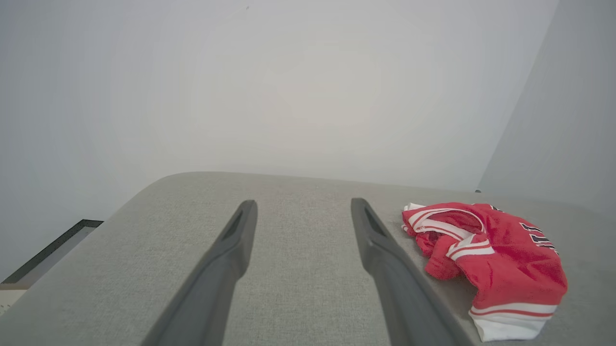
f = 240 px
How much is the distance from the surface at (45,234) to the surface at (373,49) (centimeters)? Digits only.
109.9
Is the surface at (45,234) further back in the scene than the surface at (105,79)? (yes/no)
yes
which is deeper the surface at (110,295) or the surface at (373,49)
surface at (373,49)
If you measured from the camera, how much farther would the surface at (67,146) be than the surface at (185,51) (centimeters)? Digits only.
9.7
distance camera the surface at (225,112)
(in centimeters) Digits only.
63.6
